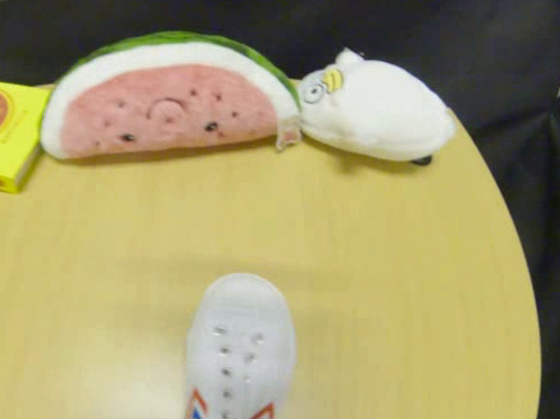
### Could you estimate how far the counter seen at <87, 310> is from the camera (centimeters)? Format: JSON
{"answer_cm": 27.6}

### Could you estimate how far the watermelon plush seen at <166, 99> is from the camera (centimeters)? Format: JSON
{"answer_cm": 34.0}

### Could you estimate how far the surface at <66, 7> is from the camera (centimeters)? Format: JSON
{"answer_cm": 44.4}

### Could you estimate how far the white plush seen at <375, 112> is from the camera (centimeters)? Format: JSON
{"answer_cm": 37.2}

### Could you estimate how far the surface at <250, 232> is from the camera (centimeters)? Format: JSON
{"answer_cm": 35.9}

